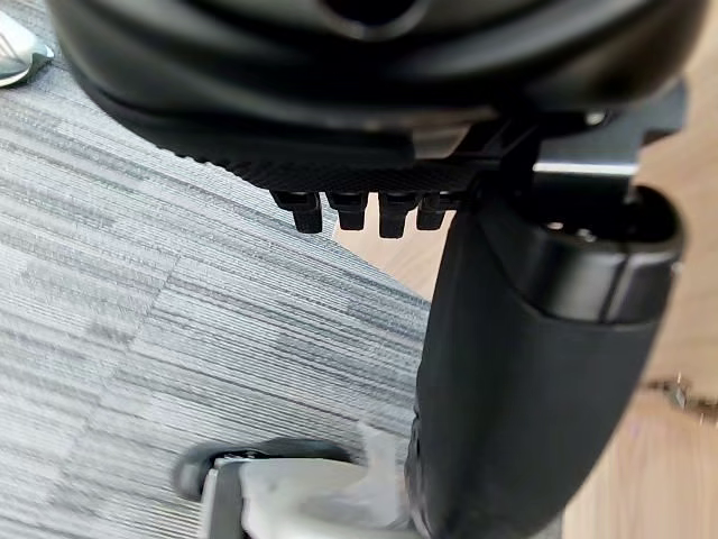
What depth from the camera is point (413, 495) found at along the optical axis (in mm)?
85

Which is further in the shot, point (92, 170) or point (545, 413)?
point (92, 170)

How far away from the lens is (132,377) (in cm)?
41.6

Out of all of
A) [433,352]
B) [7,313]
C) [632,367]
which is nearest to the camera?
[632,367]

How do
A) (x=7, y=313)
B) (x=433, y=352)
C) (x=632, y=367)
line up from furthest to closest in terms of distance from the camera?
(x=7, y=313) > (x=433, y=352) > (x=632, y=367)

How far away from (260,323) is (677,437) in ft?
1.871

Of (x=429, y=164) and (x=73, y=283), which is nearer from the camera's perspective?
(x=429, y=164)

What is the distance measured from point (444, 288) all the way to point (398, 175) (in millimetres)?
24

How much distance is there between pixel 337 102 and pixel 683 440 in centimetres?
59.6

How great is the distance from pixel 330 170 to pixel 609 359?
0.184ft

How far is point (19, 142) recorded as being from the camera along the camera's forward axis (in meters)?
0.454

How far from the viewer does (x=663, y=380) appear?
1.132 feet

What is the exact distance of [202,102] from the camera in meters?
0.043

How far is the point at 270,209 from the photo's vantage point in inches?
20.57

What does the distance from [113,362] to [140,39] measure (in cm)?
49.7

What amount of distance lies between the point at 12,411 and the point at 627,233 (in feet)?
1.910

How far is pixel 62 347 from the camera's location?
40.7cm

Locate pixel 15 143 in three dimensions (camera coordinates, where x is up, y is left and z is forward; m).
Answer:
(0.197, 0.500, 0.453)

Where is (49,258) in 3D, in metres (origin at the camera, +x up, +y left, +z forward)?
(0.034, 0.420, 0.429)

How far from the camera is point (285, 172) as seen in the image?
2.70 inches

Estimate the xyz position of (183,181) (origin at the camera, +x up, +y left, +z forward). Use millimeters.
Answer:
(154, 285, 499)

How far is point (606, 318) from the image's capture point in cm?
4.1

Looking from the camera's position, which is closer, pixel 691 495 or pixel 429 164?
pixel 429 164
